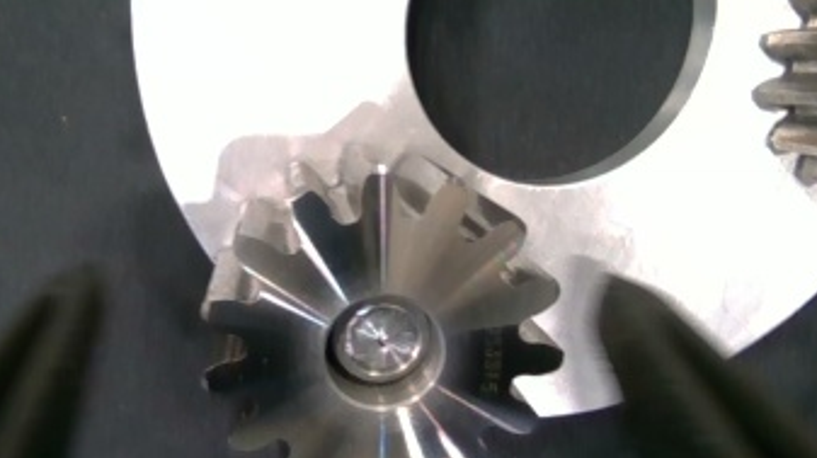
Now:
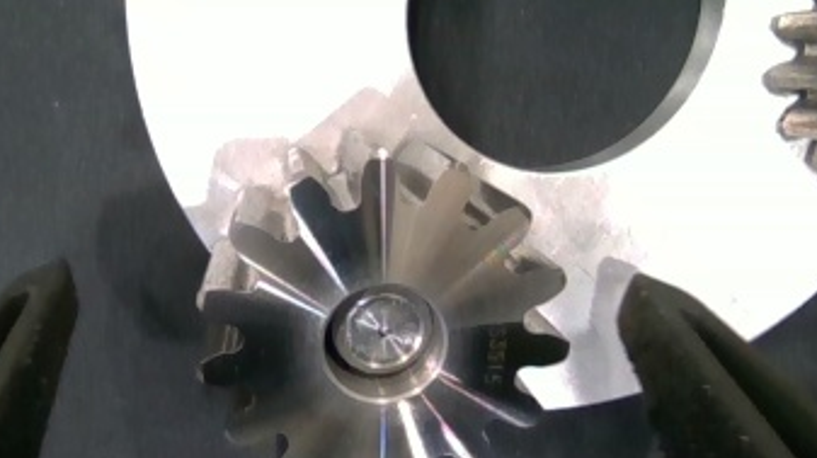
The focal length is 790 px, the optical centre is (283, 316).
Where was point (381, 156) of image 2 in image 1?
[381, 171]
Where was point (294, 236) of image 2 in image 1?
[296, 248]
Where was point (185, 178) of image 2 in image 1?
[186, 185]
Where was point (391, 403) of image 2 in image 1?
[390, 410]
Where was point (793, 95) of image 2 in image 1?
[782, 111]
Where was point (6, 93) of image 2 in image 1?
[14, 107]
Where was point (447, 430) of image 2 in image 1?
[444, 436]
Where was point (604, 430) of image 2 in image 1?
[601, 436]
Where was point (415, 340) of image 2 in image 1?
[414, 349]
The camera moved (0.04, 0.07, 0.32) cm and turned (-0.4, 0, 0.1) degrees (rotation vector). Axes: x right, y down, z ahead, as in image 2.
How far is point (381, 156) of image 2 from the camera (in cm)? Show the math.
Same point in image 1: (381, 171)
Lens distortion: small
Without the rotation = (381, 171) rotated by (0.4, 0, -0.1) degrees = (381, 165)
Shift in y = 165 - 156 = 9 px, too small to triangulate
Estimated depth ~ 10.6 cm
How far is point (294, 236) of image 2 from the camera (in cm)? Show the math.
Same point in image 1: (296, 248)
Lens distortion: small
Without the rotation = (296, 248) rotated by (0.4, 0, -0.1) degrees = (296, 242)
Shift in y = 242 - 236 = 6 px, too small to triangulate
Estimated depth ~ 10.8 cm
